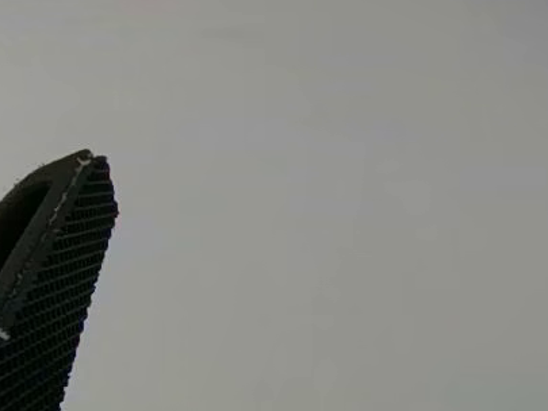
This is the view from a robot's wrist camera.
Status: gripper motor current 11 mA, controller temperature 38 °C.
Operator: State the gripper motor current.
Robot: 11 mA
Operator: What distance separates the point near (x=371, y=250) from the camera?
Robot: approximately 0.317 m
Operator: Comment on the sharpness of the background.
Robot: Soft, with almost no visible detail.
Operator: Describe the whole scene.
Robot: A dark, ridged gripper finger reaches in from the lower left. The rest of the view is a plain, pale grey surface with nothing distinct on it.
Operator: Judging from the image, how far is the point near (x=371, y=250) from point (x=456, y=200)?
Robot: approximately 0.046 m
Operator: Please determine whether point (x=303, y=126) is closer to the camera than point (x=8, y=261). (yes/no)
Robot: no
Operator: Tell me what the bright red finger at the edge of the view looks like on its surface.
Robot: It's black, not red, with a ridged surface.
